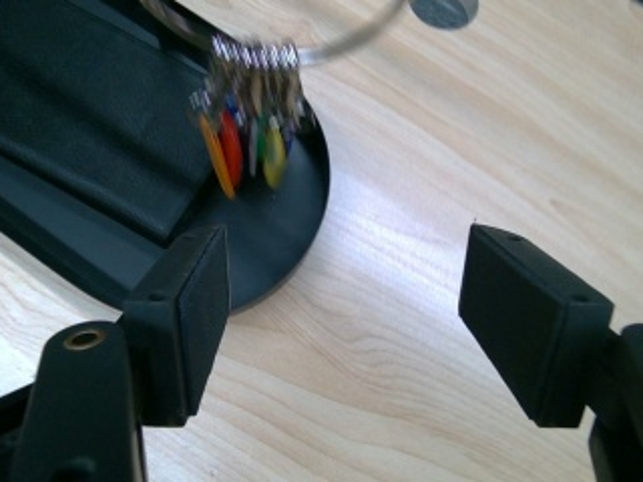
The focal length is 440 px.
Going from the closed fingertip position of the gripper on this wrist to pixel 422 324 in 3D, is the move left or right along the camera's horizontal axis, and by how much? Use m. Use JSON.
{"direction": "right", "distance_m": 0.052}

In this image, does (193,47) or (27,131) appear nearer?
(27,131)

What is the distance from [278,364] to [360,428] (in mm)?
56

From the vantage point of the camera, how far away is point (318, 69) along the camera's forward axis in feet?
0.92

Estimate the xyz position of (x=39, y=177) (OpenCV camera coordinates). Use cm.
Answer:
(-15.3, -3.4, 23.2)

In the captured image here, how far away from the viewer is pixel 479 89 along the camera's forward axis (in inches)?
11.36

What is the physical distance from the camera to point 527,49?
0.30 m

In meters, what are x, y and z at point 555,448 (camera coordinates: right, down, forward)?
(0.129, 0.115, 0.243)

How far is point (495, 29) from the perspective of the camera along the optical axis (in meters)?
0.30

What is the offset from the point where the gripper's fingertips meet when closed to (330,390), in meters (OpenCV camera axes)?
(-0.001, 0.075, 0.124)

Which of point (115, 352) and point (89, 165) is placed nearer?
point (115, 352)

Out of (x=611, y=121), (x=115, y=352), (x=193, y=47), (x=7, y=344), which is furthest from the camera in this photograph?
(x=611, y=121)

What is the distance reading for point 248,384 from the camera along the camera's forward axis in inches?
9.18

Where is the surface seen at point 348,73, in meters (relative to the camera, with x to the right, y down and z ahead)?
(0.017, -0.108, 0.281)

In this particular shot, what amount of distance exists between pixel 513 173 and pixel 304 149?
13.3 centimetres

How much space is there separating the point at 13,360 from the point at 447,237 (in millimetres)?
248

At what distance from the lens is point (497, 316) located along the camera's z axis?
90mm

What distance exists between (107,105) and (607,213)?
1.030 ft

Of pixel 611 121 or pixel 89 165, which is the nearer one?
pixel 89 165

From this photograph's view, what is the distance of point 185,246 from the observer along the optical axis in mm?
91

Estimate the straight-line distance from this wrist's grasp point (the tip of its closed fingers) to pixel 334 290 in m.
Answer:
0.14

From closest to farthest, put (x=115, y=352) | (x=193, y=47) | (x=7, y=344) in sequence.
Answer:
1. (x=115, y=352)
2. (x=7, y=344)
3. (x=193, y=47)

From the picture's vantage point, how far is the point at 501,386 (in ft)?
0.81

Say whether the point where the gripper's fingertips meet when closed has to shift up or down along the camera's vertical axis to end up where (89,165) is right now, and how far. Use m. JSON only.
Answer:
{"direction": "up", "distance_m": 0.048}

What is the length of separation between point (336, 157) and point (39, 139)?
0.17m

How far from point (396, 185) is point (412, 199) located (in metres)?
0.01

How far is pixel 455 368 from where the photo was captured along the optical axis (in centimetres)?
24.7
